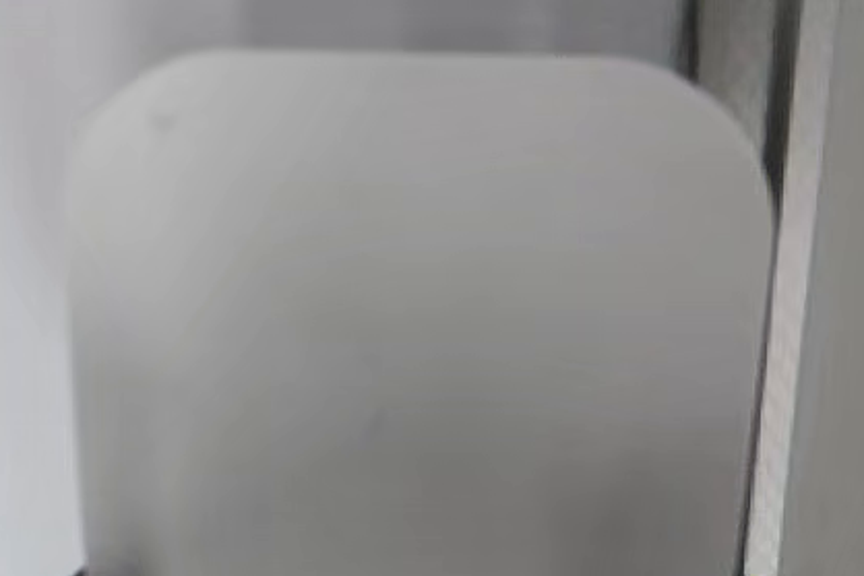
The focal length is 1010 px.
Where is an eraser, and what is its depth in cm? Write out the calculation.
Location: (404, 422)
Endpoints: (81, 494), (745, 494)
Size in pixels = 745 - 81 = 664 px
Real size ≈ 6.1 cm
Distance = focal length * real size / size in pixels = 1010 * 6.1 / 664 = 9.3 cm
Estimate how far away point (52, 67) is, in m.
0.157
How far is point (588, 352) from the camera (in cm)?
8.9
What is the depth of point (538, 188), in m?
0.084
